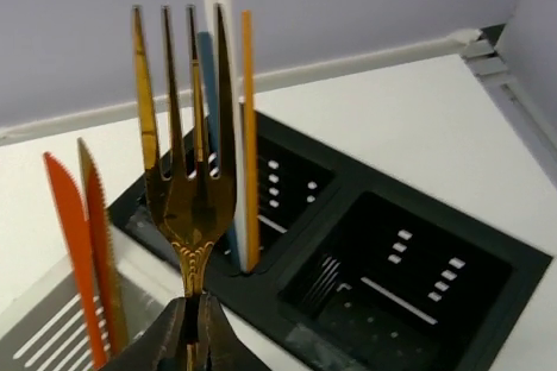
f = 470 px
Prompt: How deep is the gold fork seen at [186, 186] relative to the fingertips, in the gripper's pointing direction?
Response: 2.3 centimeters

Prompt: Determine if the end effector, advanced 5 centimeters along its pointing direction, would still be short of the white caddy seen at [48, 343]. Return a boolean.
Response: false

Prompt: Give the horizontal offset in the image from the fingertips to the gold fork seen at [186, 186].
Response: left: 0.2 centimeters

Prompt: Left/right offset of the white caddy seen at [48, 343] with respect to the end effector?
Response: left: 7.6 centimeters

Prompt: Say whether the arm needs to shift left or right to align with the black box seen at [339, 215].
Response: right

Prompt: how far forward must the claw go to be level with the black box seen at [339, 215]
Response: 7.6 centimeters

